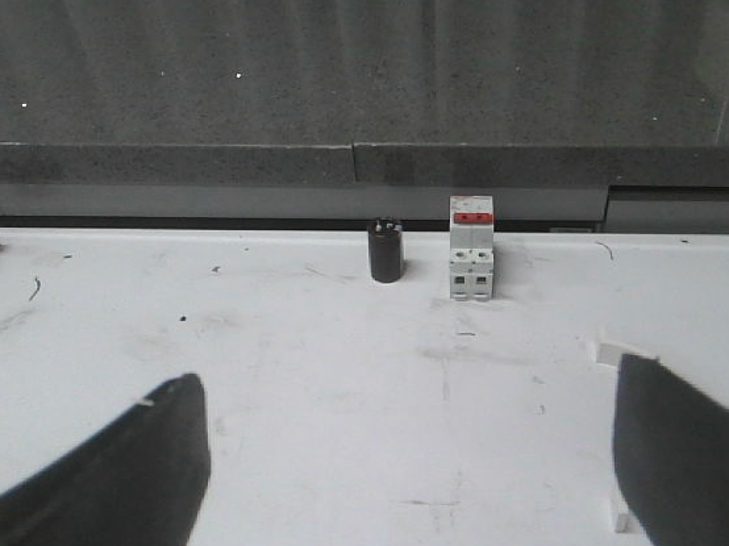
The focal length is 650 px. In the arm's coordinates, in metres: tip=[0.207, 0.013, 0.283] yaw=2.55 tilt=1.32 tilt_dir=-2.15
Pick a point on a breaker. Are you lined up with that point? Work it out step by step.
Breaker: pixel (470, 219)
Going straight down, the gripper lands: below the image
Gap right in the image ≈ 0.037 m
Gap up in the image ≈ 0.361 m
Image right, in the arm's axes = (cos(yaw), sin(yaw)) = (cos(2.55), sin(2.55)) = (-0.830, 0.558)
Image up, in the arm's axes = (-sin(yaw), cos(yaw)) = (-0.558, -0.830)
Move = gap right × image right + gap up × image up = 0.037 × (-0.830, 0.558) + 0.361 × (-0.558, -0.830) = (-0.232, -0.279) m
Target = tip + move = (0.207, 0.013) + (-0.232, -0.279) = (-0.025, -0.266) m
Distance to move = √((-0.232)² + (-0.279)²) = 0.363 m
Lined up (within 0.02 m)? 0.363 ≥ 0.02, so no
